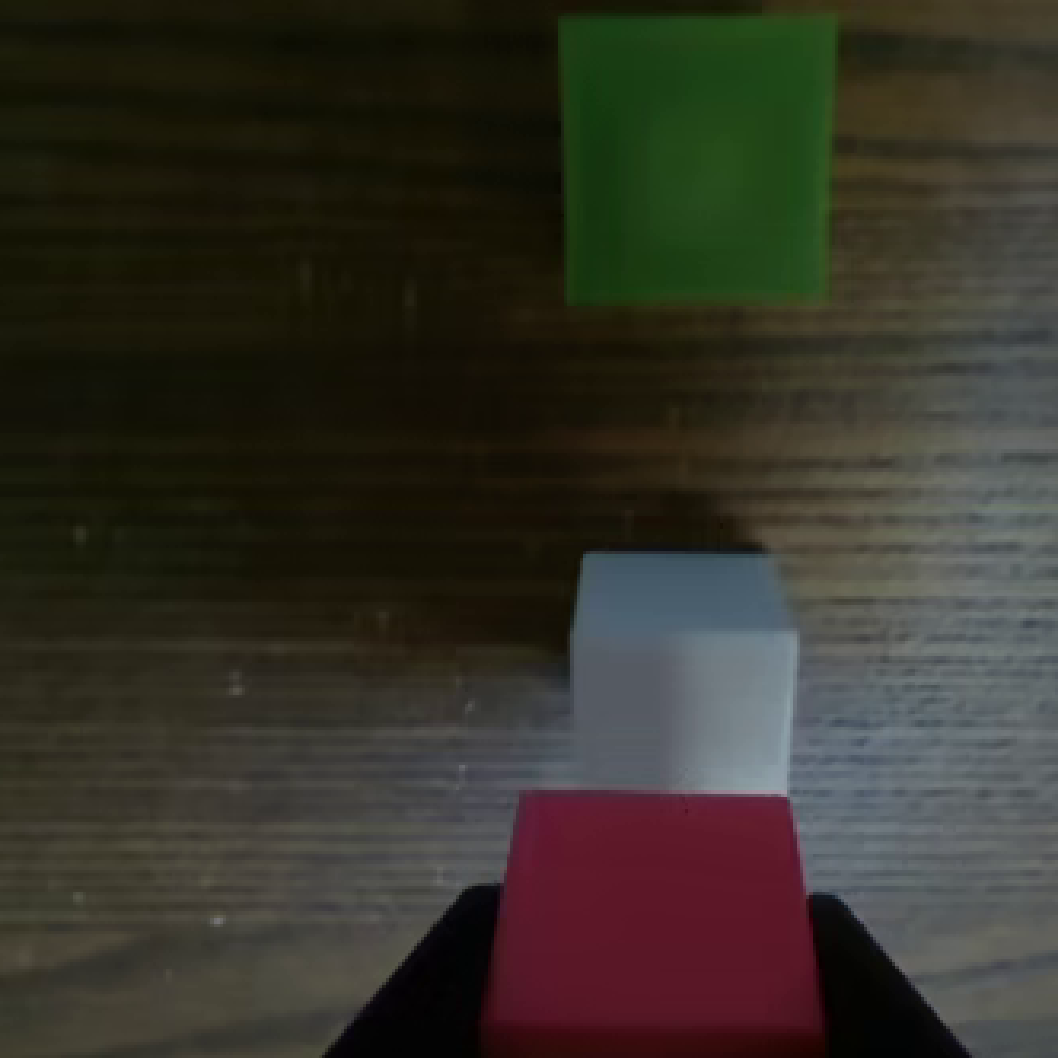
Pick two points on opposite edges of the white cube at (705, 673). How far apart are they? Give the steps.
Real size ≈ 2.6 cm
Edges: (571, 670), (797, 676)
Size in the image = √((797 − 571)² + (676 − 670)²) = 226 px
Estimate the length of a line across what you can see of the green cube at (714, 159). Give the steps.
Real size ≈ 2.5 cm
Edges: (562, 159), (830, 159)
Size in the image = 830 − 562 = 268 px
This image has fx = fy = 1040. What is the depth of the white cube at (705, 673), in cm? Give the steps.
Depth = focal length × real size / size in the image = 1040 × 2.6 / 226 = 12.0 cm
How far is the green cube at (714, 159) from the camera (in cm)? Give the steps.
Depth = focal length × real size / size in the image = 1040 × 2.5 / 268 = 9.7 cm
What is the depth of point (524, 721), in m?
0.15
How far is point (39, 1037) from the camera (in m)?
0.17
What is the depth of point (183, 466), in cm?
13.5
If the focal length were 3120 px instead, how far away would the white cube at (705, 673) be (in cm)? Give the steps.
Depth = focal length × real size / size in the image = 3120 × 2.6 / 226 = 35.9 cm
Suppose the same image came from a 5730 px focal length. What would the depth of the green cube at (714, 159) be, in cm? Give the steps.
Depth = focal length × real size / size in the image = 5730 × 2.5 / 268 = 53.5 cm
